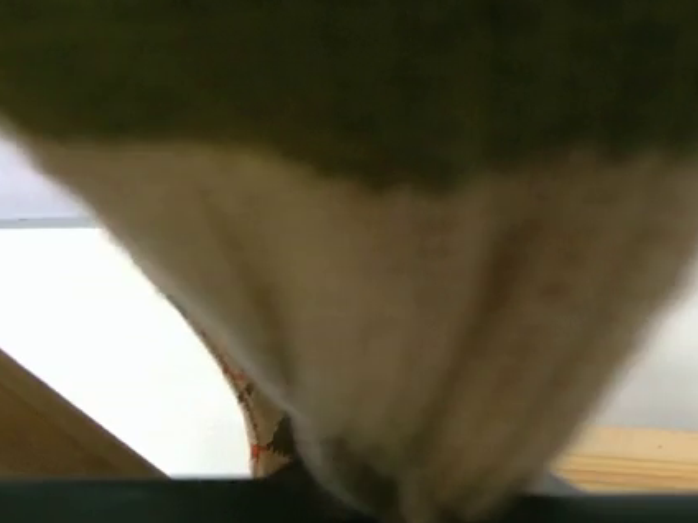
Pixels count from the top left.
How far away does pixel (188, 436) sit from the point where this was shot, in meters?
around 0.395 m
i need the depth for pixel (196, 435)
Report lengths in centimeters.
around 39.5 cm
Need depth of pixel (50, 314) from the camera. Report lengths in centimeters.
around 45.8 cm
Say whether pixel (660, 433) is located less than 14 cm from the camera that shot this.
no
